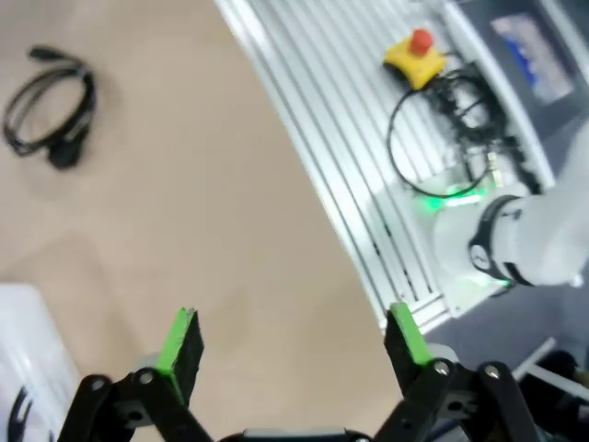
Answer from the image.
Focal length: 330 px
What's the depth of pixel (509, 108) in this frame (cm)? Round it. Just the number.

50

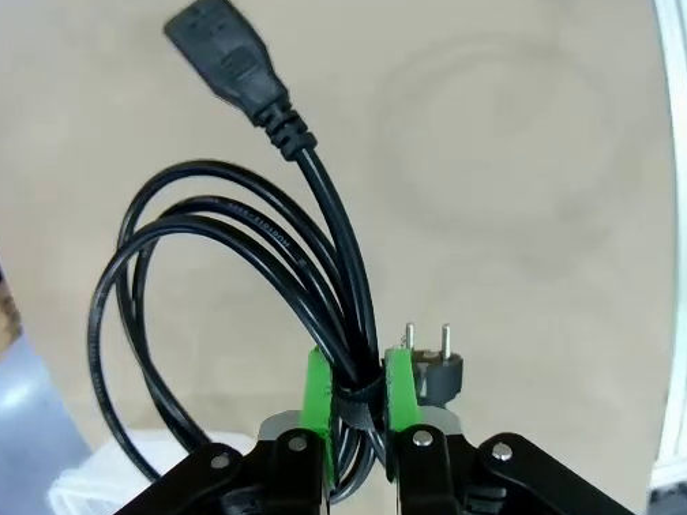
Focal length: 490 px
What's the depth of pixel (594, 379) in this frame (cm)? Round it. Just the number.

36

